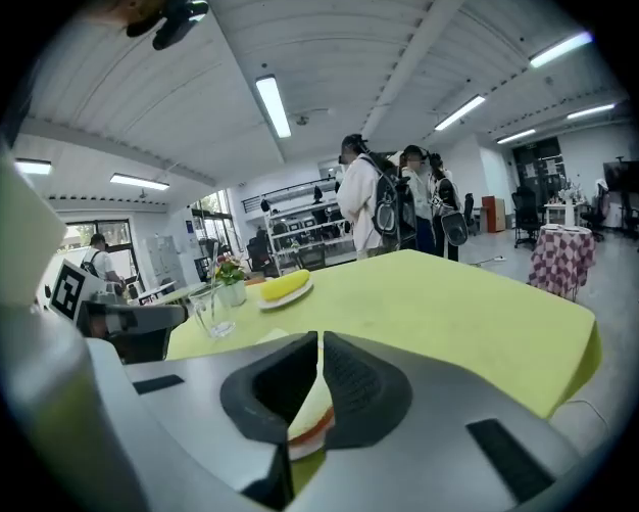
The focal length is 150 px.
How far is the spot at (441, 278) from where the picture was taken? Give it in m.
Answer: Its depth is about 0.316 m.
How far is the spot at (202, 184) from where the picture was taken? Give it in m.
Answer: Its depth is about 3.062 m.
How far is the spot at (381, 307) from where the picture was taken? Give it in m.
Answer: Its depth is about 0.286 m.
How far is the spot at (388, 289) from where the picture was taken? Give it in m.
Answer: Its depth is about 0.343 m.
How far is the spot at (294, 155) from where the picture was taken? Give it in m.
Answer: Its depth is about 3.403 m.
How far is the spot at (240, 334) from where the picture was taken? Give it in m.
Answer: Its depth is about 0.290 m.
